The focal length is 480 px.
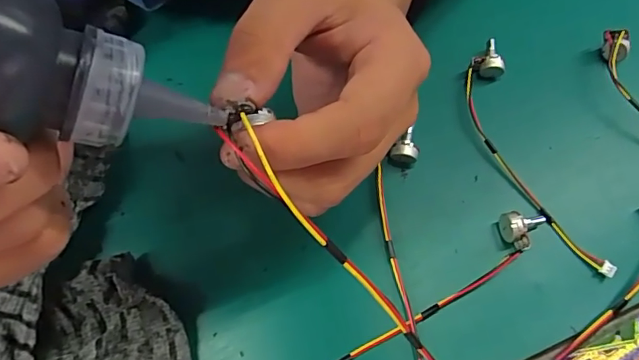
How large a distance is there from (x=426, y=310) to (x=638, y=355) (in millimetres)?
108

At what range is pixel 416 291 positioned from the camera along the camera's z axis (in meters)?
0.26

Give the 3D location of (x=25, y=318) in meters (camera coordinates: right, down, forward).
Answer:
(-0.136, 0.064, 0.252)

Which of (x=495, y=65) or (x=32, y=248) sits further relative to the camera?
(x=495, y=65)

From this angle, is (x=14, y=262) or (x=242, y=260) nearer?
(x=14, y=262)

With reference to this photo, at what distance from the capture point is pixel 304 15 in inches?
6.86

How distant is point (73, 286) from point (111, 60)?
0.17m

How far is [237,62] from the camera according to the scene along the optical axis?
6.35 inches

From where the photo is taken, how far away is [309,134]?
15.1cm

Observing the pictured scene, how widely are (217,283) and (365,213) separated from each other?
0.286 feet

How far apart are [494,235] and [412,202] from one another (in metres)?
0.05

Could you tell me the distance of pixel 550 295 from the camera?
0.847ft

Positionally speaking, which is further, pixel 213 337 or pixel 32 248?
pixel 213 337

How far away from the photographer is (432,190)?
279mm

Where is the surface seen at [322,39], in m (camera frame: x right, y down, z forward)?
(0.002, -0.056, 0.188)

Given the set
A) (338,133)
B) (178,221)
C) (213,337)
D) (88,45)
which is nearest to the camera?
(88,45)

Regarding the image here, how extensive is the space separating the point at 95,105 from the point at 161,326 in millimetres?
159

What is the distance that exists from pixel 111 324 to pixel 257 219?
0.284 feet

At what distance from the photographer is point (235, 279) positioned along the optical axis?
27.0 cm

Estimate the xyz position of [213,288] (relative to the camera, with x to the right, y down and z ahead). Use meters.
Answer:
(-0.054, 0.056, 0.268)

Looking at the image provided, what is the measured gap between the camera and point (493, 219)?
0.27 meters

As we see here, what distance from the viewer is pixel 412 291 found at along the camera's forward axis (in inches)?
10.03

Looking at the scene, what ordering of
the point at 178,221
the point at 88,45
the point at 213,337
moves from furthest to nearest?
the point at 178,221 → the point at 213,337 → the point at 88,45
